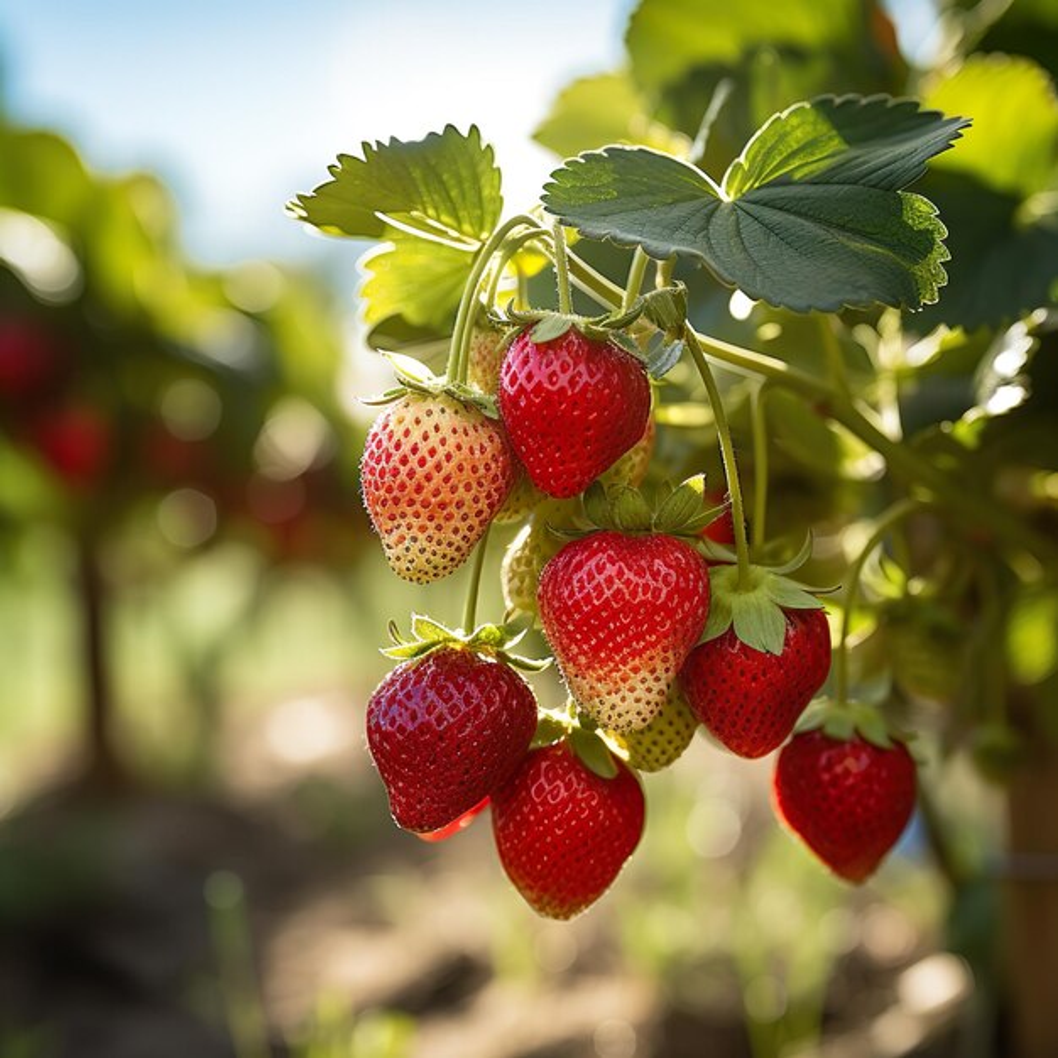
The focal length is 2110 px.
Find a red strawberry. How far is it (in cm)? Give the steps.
Position in the image: (622, 621)
Edges: (609, 729), (634, 536)
Apparent size = √((634 - 609)² + (729 - 536)²) = 195 px
Real size ≈ 3.9 cm
Distance = focal length · real size / apparent size = 2110 · 3.9 / 195 = 42.2 cm
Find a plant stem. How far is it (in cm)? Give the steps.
Position in the image: (724, 455)
Edges: (690, 327), (747, 587)
Apparent size = √((747 - 690)² + (587 - 327)²) = 266 px
Real size ≈ 5.1 cm
Distance = focal length · real size / apparent size = 2110 · 5.1 / 266 = 40.5 cm
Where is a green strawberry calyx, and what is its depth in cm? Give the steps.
Position in the image: (621, 327)
Edges: (506, 318), (681, 328)
Apparent size = √((681 - 506)² + (328 - 318)²) = 175 px
Real size ≈ 3.3 cm
Distance = focal length · real size / apparent size = 2110 · 3.3 / 175 = 39.8 cm
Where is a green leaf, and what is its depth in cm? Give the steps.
Position in the image: (781, 205)
Edges: (545, 205), (933, 208)
Apparent size = √((933 - 545)² + (208 - 205)²) = 388 px
Real size ≈ 7.4 cm
Distance = focal length · real size / apparent size = 2110 · 7.4 / 388 = 40.2 cm
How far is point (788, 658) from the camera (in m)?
0.428
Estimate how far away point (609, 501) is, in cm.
42.8
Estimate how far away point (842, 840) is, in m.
0.489
